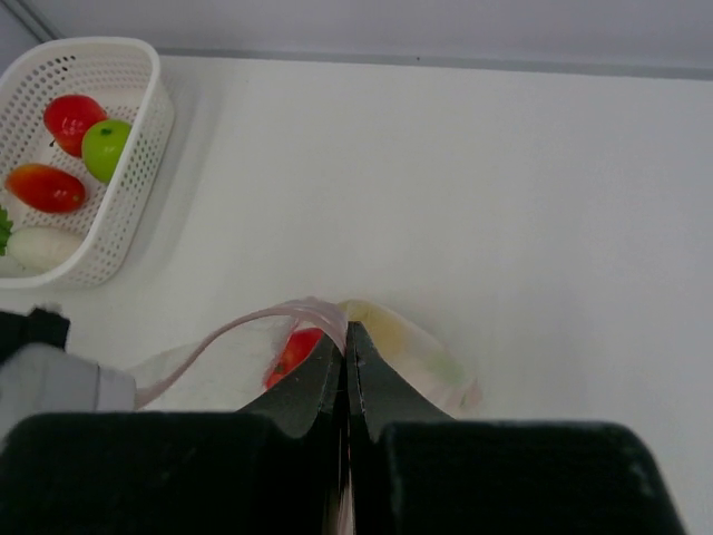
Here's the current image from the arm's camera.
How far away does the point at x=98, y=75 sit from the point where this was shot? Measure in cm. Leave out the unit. 63.2
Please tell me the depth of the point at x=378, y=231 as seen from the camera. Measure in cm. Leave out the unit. 50.6
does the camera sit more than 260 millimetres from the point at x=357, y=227 Yes.
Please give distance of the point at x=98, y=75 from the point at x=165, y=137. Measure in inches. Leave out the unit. 6.5
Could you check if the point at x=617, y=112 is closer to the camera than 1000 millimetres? Yes.
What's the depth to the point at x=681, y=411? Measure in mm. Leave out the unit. 390
